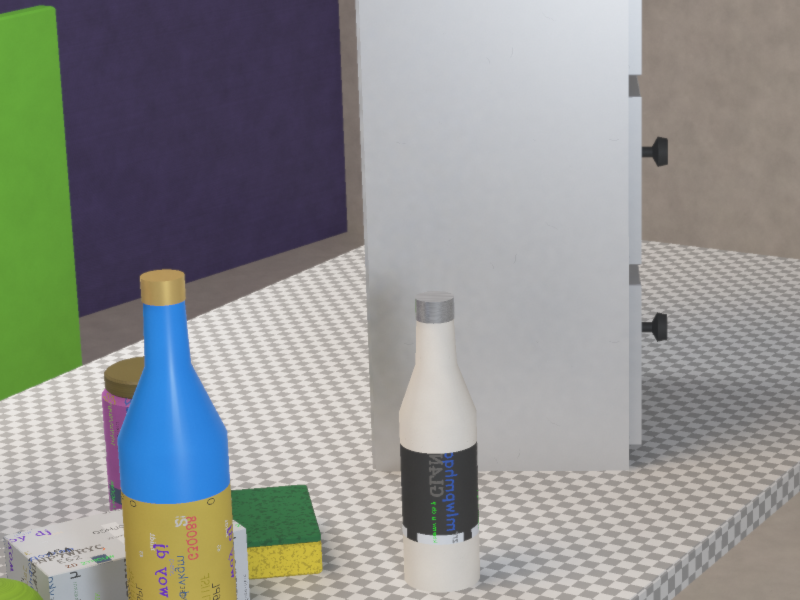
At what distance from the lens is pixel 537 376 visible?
6.278 feet

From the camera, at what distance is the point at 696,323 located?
234.8 cm

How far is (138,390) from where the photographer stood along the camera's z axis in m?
1.490

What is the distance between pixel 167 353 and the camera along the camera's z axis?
4.843ft

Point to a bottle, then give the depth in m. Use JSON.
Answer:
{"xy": [438, 458], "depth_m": 1.662}

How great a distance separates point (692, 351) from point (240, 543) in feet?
2.411

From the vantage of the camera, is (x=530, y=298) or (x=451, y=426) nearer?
(x=451, y=426)

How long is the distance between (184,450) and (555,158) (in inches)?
20.58

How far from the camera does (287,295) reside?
2.501 m

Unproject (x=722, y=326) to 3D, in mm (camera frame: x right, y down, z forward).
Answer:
(346, 28, 2335)

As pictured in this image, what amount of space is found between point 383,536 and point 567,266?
11.27 inches

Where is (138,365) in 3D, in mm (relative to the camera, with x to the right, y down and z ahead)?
(-216, 54, 1798)

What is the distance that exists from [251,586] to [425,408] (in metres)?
0.206

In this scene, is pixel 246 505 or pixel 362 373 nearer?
pixel 246 505

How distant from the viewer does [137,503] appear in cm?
149.1

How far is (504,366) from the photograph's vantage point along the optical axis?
1913 mm

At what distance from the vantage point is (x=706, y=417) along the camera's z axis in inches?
81.10

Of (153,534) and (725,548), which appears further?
(725,548)
